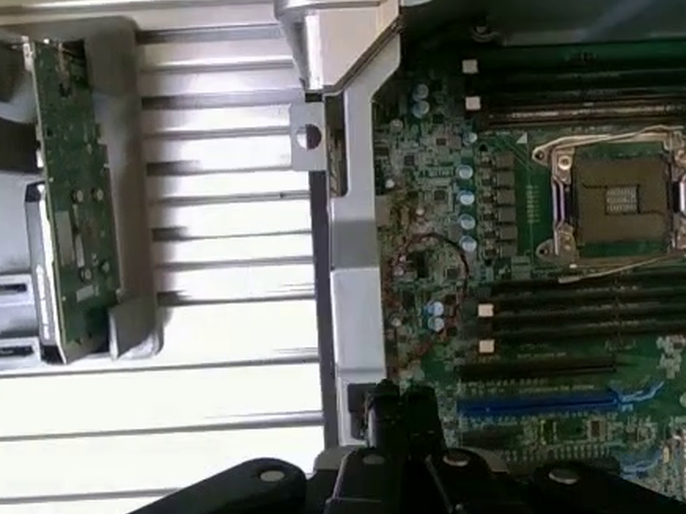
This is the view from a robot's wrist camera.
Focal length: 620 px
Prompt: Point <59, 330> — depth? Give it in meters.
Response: 0.303 meters

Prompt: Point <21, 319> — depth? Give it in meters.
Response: 0.370 meters

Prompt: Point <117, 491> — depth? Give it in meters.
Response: 0.387 meters

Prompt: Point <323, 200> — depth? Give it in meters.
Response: 0.364 meters

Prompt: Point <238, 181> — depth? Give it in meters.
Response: 0.372 meters

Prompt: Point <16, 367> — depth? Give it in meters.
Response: 0.375 meters

